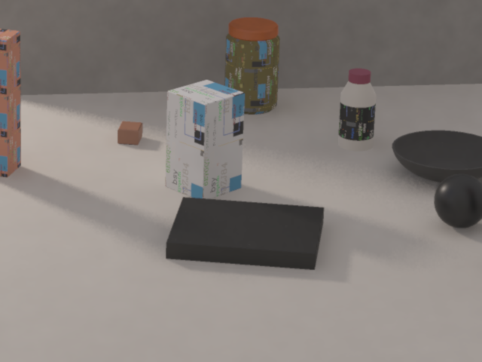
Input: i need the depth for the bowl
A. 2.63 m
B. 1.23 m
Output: A.
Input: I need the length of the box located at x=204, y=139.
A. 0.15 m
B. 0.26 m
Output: A.
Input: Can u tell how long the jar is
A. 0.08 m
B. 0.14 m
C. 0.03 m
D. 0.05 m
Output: B.
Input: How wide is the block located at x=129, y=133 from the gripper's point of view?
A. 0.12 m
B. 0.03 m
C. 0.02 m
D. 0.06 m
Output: B.
